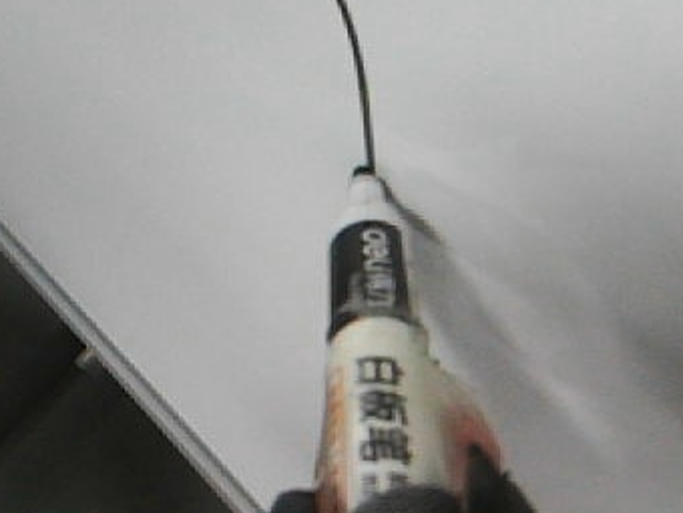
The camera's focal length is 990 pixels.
Who's farther from the camera here, point [39, 131] or point [607, 503]? Use a full sentence.
Answer: Checking point [39, 131] against point [607, 503], the farther from the camera turns out to be point [39, 131].
At what distance from the camera does point [304, 481] appear? Use a full sentence.
Answer: By my estimate, point [304, 481] is 29.7 centimeters from the camera.
how far away is point [51, 210] from point [51, 65]
Use a full sentence.
Answer: From point [51, 65] to point [51, 210] it is 7.6 centimeters.
In terms of distance to the camera, which is greater: point [51, 210] or point [517, 252]? Use a full sentence.
Answer: Comparing how far point [51, 210] and point [517, 252] are from the camera, the farther is point [51, 210].
How far from the camera would you say point [51, 65] is? Use a full sentence.
Answer: The camera's distance to point [51, 65] comes out to 30.5 centimeters.
how far away is point [17, 363] from the camera in this shot
Use a full sentence.
Answer: Relative to the camera, point [17, 363] sits at a depth of 115.4 centimeters.
How far do you reckon point [517, 252] is from point [304, 481]? Use a full sentence.
Answer: Point [517, 252] and point [304, 481] sit about 14.8 centimeters from each other.
